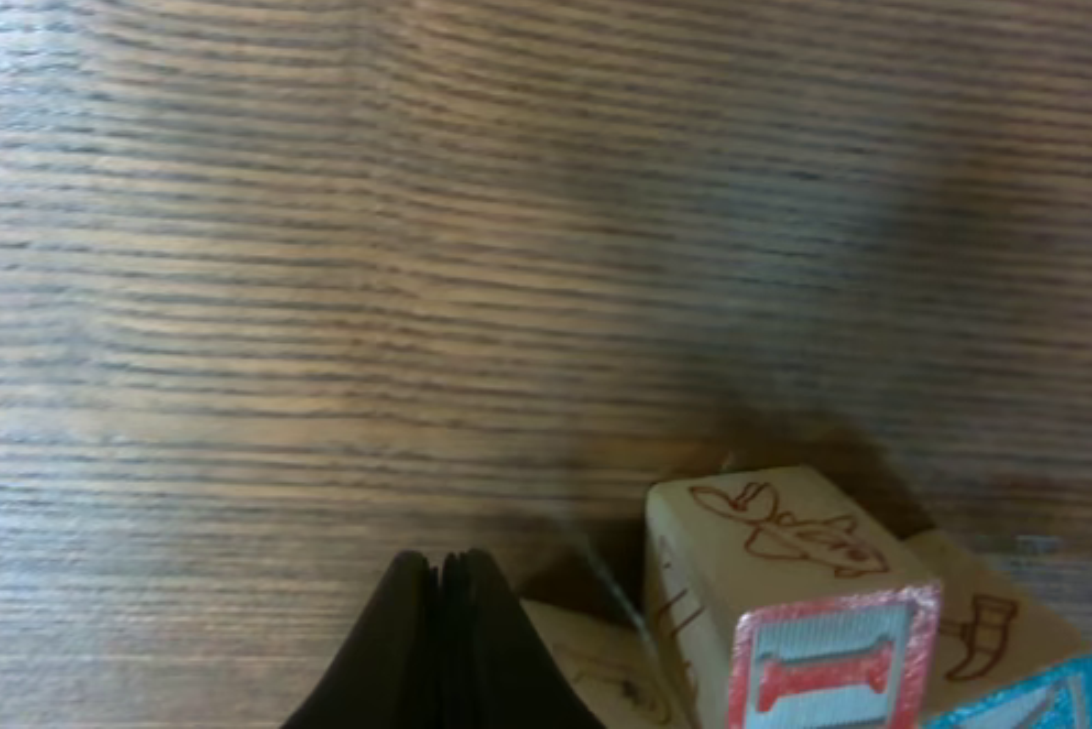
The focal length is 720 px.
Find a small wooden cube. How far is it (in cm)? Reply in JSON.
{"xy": [791, 597], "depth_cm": 9.3}
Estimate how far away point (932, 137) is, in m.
0.106
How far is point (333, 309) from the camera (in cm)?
10.5
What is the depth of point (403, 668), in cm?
6.3
